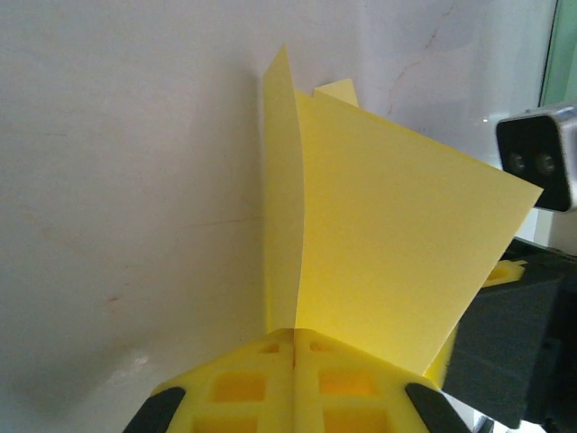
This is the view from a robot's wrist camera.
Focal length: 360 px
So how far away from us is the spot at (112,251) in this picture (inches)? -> 3.3 in
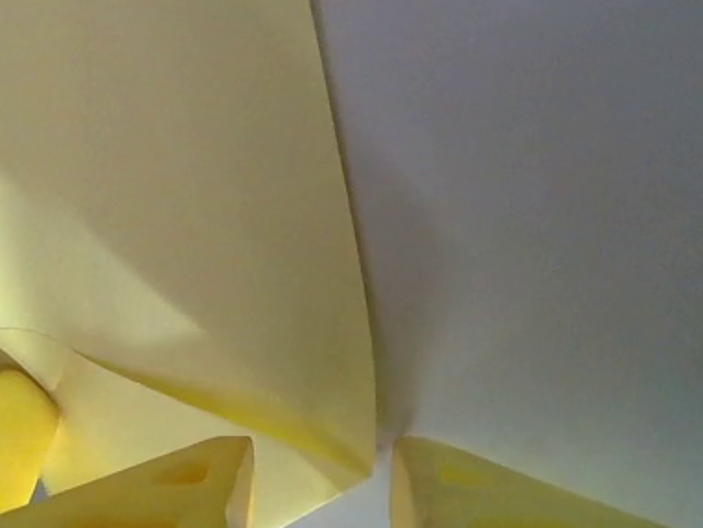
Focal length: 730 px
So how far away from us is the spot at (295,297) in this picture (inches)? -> 3.6 in
